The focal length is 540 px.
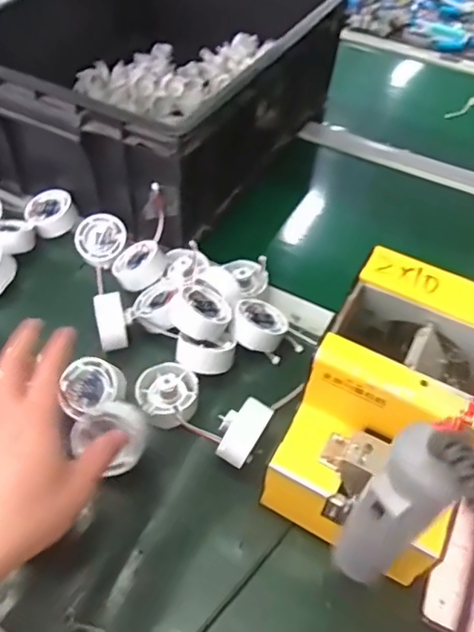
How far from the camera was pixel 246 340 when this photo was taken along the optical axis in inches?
20.17

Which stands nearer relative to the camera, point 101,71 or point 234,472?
point 234,472

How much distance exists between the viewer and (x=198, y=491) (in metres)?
0.450

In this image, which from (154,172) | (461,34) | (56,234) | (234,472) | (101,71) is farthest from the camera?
(461,34)

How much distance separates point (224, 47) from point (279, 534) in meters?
0.761

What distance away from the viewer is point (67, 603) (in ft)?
1.267

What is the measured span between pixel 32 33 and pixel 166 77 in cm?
18.3

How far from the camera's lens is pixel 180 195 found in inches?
21.56

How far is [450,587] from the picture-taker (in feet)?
1.331

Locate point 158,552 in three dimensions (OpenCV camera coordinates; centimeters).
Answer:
(-6.0, 18.1, 41.8)

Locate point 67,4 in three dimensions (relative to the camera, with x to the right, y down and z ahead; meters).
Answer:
(-0.230, -0.423, 0.717)

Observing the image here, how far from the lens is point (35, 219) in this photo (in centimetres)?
61.7

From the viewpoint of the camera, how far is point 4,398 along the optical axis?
1.151 ft

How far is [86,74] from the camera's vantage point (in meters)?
0.790

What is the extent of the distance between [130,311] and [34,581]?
243mm

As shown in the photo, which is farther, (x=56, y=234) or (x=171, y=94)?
(x=171, y=94)

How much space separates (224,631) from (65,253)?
44.2 centimetres

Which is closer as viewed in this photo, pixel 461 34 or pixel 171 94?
pixel 171 94

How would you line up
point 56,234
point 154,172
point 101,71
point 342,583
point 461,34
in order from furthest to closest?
point 461,34, point 101,71, point 56,234, point 154,172, point 342,583

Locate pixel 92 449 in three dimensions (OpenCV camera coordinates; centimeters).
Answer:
(-9.5, 8.8, 35.7)

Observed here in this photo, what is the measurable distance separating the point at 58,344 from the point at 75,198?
0.309 meters

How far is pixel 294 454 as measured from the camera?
15.61 inches

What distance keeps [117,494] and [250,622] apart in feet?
0.448
